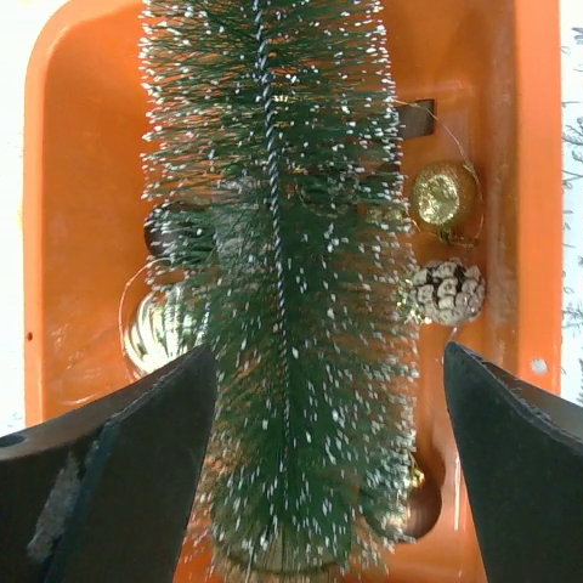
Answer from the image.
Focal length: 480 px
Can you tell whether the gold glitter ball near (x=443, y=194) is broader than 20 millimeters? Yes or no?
Yes

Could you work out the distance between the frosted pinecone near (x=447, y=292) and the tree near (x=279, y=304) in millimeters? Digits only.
106

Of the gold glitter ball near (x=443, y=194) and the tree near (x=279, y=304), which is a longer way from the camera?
gold glitter ball

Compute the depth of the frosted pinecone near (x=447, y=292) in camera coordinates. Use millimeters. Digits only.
255

